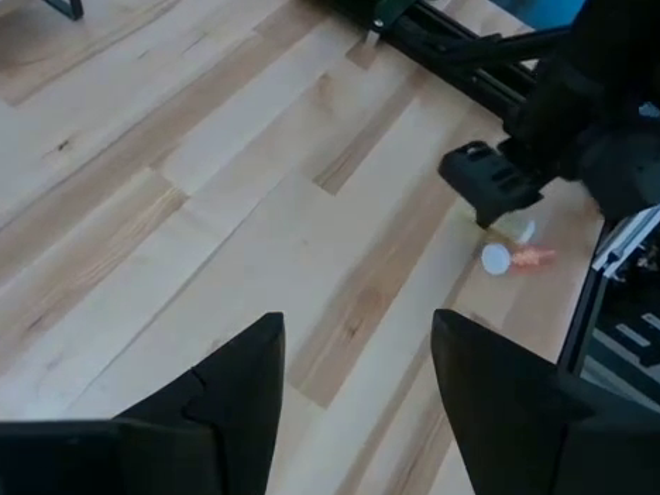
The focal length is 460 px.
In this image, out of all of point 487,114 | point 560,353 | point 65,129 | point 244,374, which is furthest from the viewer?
point 487,114

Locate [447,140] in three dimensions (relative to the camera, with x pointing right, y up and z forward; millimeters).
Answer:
(119, 108, 466)

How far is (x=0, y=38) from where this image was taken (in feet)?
1.239

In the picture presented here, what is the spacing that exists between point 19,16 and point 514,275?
494 mm

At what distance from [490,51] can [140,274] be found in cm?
39.4

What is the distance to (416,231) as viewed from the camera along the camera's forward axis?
1.321 ft

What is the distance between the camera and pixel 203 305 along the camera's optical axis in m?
0.322

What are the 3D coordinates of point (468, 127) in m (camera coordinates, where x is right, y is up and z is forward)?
(0.145, 0.125, 0.484)

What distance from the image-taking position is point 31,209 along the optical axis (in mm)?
320

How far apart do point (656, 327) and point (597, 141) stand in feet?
1.310

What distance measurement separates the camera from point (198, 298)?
12.74 inches

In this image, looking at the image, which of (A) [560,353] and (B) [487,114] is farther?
(B) [487,114]

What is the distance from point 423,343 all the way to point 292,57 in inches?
12.10

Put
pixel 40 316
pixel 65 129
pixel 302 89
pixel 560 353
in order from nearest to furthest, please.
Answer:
pixel 40 316 → pixel 65 129 → pixel 560 353 → pixel 302 89

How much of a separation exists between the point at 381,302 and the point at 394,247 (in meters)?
0.053

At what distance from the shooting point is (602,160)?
296 mm

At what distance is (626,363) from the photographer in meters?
0.640

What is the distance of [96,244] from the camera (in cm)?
32.1

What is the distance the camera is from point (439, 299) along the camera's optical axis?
0.377 metres

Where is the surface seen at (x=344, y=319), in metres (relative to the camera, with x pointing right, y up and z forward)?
(0.011, -0.055, 0.347)

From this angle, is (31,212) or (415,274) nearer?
(31,212)

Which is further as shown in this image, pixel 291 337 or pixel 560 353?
pixel 560 353

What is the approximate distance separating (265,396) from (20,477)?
50mm
